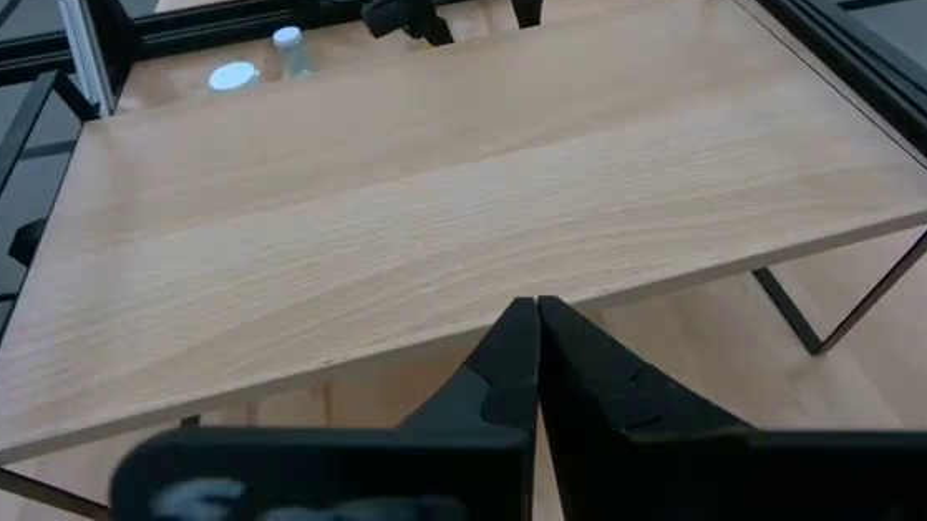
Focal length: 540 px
The off-center distance of the white cap at <234, 75> from the gripper centerline is 21.4 centimetres to the left.
To line the gripper up with the white cap at <234, 75> in its own frame, it must move 1.6 centimetres up.
In the gripper's forward direction, the gap from the tips to the white cap at <234, 75> measures 35.9 centimetres.
